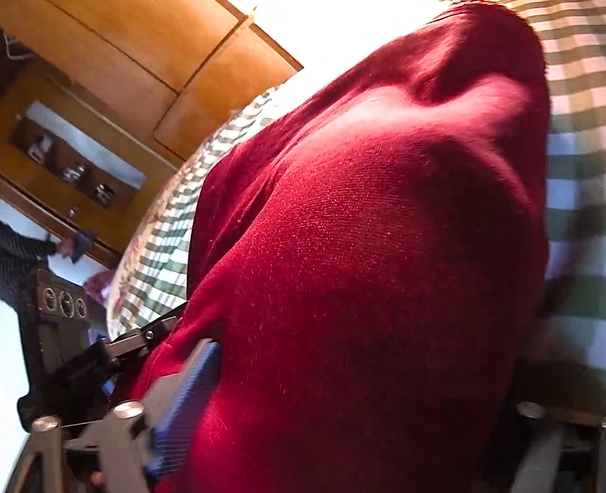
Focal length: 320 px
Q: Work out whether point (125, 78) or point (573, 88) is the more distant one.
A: point (125, 78)
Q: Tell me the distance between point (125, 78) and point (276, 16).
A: ~586mm
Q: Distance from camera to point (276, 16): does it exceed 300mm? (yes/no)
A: yes
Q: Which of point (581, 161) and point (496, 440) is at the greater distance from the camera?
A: point (581, 161)
